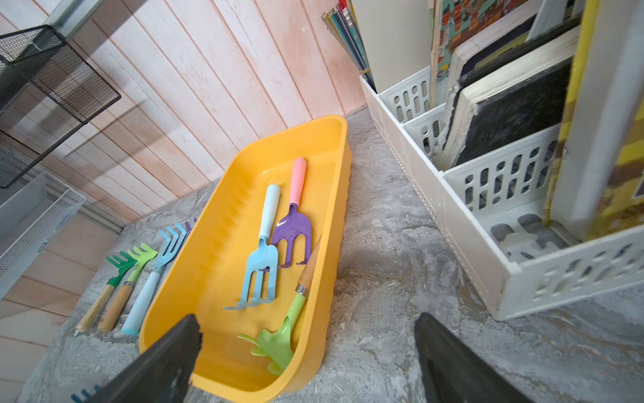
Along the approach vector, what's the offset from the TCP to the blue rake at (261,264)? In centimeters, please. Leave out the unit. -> 19
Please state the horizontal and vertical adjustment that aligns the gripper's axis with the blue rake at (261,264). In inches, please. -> left 3, down 6
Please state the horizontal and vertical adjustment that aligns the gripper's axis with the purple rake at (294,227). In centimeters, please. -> left 2, down 10
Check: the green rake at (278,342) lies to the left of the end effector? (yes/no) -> yes
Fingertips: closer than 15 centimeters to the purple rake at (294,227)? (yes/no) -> no
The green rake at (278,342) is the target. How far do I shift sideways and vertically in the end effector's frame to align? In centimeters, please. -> left 4, down 16
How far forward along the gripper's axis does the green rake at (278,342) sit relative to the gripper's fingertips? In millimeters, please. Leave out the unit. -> 93
